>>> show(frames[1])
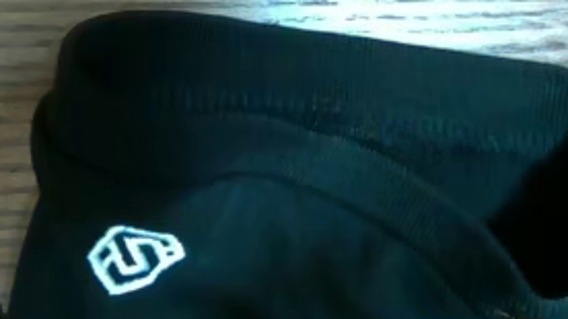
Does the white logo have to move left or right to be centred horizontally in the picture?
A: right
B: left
A

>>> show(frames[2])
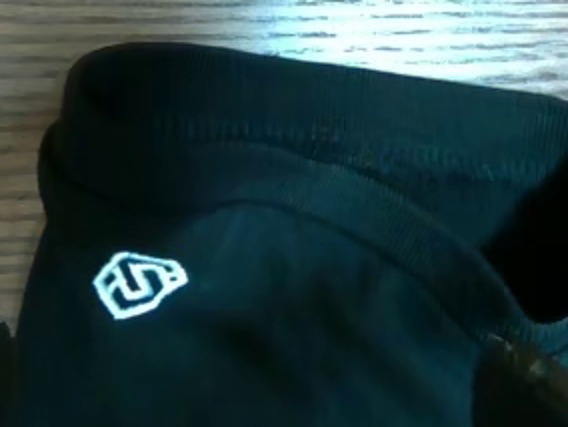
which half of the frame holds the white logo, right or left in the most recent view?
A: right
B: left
B

